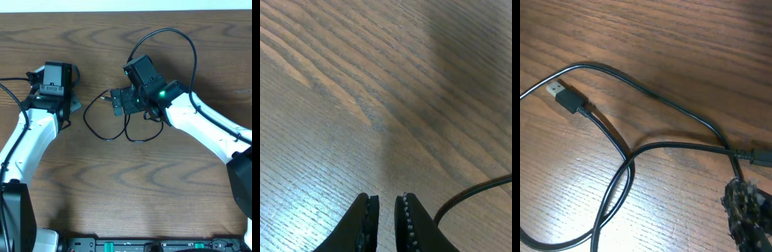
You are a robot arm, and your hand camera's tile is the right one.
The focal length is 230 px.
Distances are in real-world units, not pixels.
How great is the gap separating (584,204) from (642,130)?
78mm

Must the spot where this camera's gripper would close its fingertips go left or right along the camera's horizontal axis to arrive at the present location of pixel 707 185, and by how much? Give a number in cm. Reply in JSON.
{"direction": "right", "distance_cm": 6.0}

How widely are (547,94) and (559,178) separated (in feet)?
0.25

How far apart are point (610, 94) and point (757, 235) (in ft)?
0.44

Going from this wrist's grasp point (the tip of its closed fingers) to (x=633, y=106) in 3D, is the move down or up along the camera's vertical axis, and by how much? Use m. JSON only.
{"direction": "up", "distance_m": 0.050}

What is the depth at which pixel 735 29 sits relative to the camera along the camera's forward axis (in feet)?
0.58

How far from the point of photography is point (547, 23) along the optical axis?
19.2 centimetres

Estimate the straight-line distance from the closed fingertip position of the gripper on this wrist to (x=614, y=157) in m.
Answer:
0.09

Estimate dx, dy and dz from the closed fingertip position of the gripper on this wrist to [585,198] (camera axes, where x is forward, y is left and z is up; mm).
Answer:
(89, 33, -26)

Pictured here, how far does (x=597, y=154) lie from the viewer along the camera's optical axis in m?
0.18

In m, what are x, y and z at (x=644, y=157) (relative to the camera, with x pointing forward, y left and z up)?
(0.180, 0.002, -0.025)

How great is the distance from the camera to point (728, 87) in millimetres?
176

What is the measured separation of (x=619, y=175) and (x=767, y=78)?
12.4 centimetres

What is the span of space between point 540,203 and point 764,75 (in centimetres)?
20.3

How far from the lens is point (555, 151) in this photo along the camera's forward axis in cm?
18.6

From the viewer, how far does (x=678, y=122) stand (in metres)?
0.18

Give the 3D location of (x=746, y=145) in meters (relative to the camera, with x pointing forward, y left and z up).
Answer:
(0.174, -0.069, -0.013)

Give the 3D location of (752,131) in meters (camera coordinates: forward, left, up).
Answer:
(0.174, -0.073, -0.004)

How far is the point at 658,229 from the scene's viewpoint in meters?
0.18

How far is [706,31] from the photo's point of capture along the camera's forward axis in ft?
0.59

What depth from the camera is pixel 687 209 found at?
0.18 meters

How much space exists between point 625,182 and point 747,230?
10.5cm
